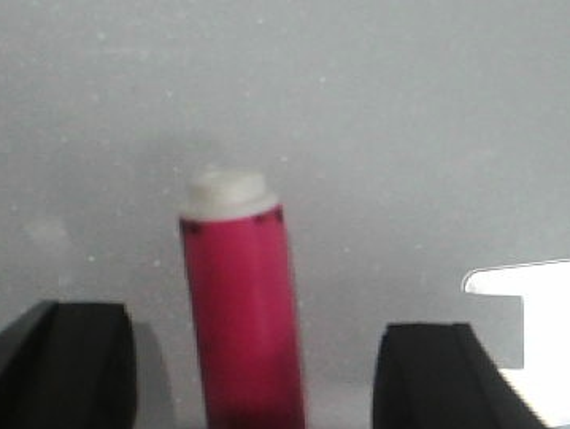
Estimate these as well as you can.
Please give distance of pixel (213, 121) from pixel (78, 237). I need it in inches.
1.1 inches
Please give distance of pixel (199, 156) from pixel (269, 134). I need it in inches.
0.5 inches
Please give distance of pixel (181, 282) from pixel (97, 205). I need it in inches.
0.7 inches
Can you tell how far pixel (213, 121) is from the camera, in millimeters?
121 millimeters
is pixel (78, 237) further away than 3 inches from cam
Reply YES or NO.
YES
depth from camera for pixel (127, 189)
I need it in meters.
0.122 meters
